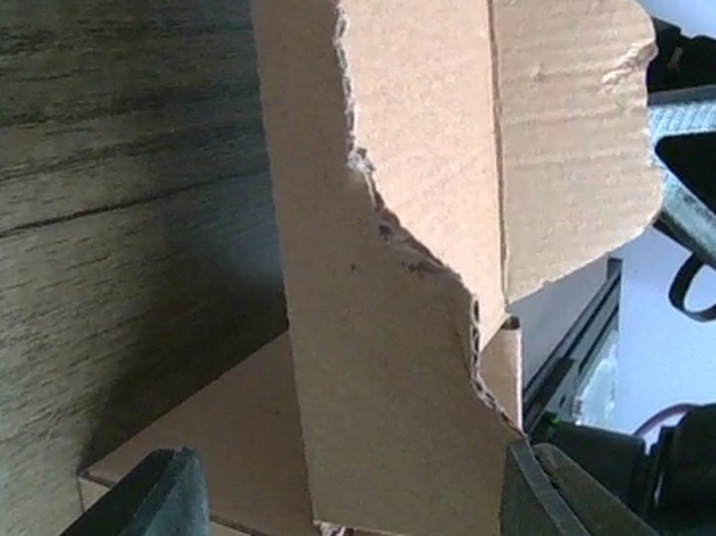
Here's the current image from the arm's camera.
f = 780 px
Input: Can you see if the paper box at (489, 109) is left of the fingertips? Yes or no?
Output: no
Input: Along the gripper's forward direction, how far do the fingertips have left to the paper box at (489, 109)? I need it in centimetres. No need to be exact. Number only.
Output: 11
